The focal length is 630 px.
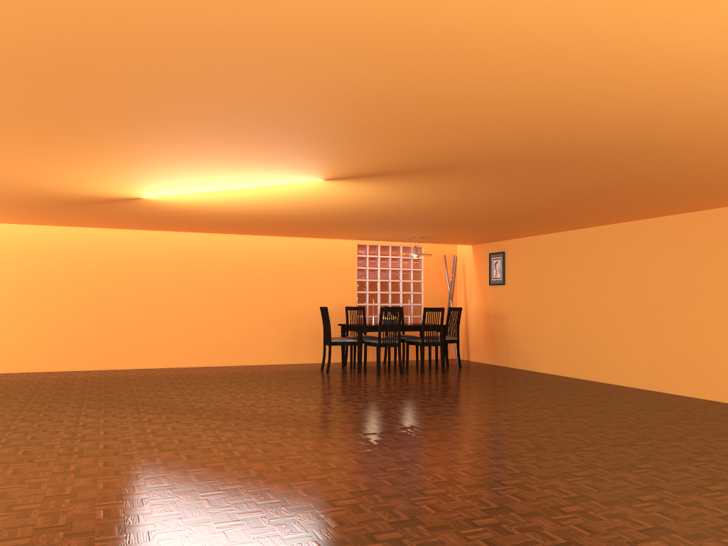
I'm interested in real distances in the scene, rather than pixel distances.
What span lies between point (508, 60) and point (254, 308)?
6.72m

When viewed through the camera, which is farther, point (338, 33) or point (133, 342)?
point (133, 342)

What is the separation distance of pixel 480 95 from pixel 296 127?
96 cm

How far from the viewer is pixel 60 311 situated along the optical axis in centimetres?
764

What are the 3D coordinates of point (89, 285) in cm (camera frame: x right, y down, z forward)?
(-338, 15, 777)

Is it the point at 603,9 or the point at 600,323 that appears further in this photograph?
the point at 600,323

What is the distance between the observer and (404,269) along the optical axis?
9.43 meters

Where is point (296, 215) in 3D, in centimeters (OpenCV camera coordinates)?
(-68, -57, 628)

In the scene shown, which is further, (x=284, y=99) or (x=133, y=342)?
(x=133, y=342)

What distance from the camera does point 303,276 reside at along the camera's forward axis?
8.82 metres

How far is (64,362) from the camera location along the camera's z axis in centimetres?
763

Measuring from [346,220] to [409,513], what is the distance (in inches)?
170

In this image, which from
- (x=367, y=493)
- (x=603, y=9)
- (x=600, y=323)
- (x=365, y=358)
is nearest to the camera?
(x=603, y=9)

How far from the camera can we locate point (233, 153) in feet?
12.0

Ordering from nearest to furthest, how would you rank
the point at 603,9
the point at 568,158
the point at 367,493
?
the point at 603,9
the point at 367,493
the point at 568,158

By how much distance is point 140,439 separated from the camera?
153 inches

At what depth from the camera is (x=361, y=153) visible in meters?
3.63

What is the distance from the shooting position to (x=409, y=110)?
111 inches

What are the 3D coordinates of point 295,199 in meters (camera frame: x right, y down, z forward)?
(-0.57, -0.62, 5.28)

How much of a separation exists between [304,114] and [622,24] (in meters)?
1.43

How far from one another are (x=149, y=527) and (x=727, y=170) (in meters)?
3.91

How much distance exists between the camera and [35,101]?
2725 millimetres

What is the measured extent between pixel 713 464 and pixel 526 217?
335cm
